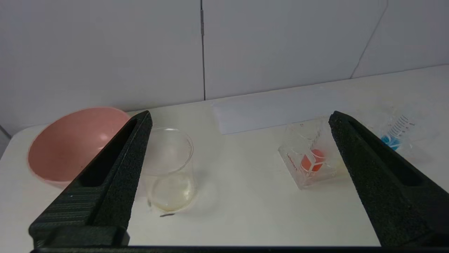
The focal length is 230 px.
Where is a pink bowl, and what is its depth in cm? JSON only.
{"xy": [72, 140], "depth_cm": 38.6}
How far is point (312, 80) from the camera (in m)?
0.577
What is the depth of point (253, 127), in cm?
46.8
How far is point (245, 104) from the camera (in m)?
0.512
